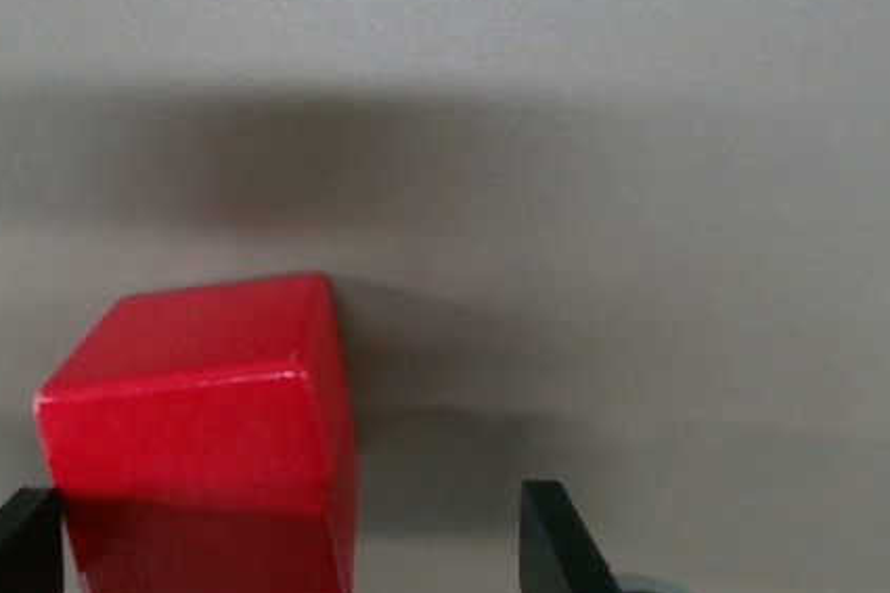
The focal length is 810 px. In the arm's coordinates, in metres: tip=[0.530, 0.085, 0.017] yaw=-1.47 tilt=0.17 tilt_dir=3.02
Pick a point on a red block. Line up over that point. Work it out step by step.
Red block: at (202, 449)
Going straight down, the gripper lands at: (292, 502)
Offset right in the picture ≈ -0.014 m
Offset up in the picture ≈ 0.023 m
Picture right, in the arm's axes = (cos(yaw), sin(yaw)) = (cos(-1.47), sin(-1.47)) = (0.101, -0.995)
Picture up, in the arm's axes = (-sin(yaw), cos(yaw)) = (0.995, 0.101)
Move = offset right * picture right + offset up * picture up = -0.014 * (0.101, -0.995) + 0.023 * (0.995, 0.101) = (0.021, 0.016) m
Target = tip + move = (0.530, 0.085) + (0.021, 0.016) = (0.551, 0.101) m
Length of the move = sqrt(0.021^2 + 0.016^2) = 0.026 m
Lined up before moving (within 0.02 m)? 0.026 >= 0.02, so no
